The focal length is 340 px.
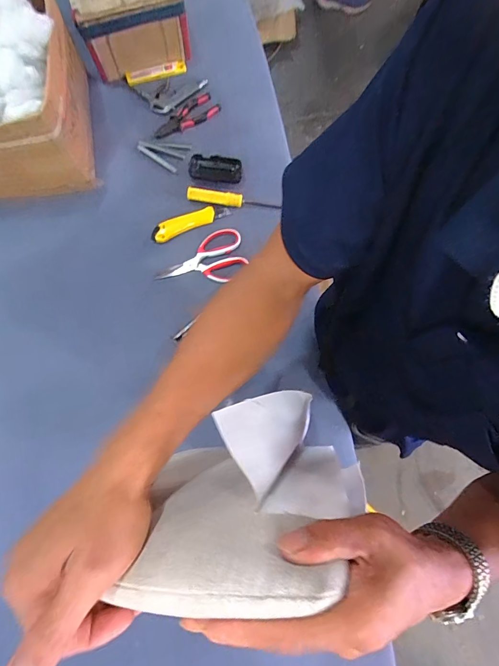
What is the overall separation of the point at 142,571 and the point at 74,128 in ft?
2.41

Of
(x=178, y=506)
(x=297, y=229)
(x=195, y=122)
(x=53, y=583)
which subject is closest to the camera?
(x=53, y=583)

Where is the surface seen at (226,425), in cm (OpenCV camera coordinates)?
(-2.0, 7.8, 29.1)

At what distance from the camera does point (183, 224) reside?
0.70 m

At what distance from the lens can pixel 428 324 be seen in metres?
0.26

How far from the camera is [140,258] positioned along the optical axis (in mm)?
710

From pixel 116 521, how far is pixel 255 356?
0.17m

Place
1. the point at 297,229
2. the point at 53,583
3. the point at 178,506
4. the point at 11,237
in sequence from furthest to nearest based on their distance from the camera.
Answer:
the point at 11,237, the point at 297,229, the point at 178,506, the point at 53,583

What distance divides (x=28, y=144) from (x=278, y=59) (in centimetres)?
139.6

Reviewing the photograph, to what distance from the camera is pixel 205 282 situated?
69.3cm

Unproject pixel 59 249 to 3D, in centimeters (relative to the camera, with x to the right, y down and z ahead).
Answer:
(-37.6, -16.5, 67.9)

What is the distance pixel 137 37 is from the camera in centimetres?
69.5

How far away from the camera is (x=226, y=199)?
713mm

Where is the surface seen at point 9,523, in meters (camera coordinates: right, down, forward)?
(-0.519, 0.412, 0.739)

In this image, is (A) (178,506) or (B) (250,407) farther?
(B) (250,407)

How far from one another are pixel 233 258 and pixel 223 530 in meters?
0.55

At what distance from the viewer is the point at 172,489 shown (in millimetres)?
292

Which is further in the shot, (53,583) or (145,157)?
(145,157)

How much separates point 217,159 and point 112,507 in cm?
70.0

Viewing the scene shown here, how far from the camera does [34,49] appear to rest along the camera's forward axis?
54.0cm

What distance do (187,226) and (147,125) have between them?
254mm

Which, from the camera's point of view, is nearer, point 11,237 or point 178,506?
point 178,506

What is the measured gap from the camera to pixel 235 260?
2.289 ft
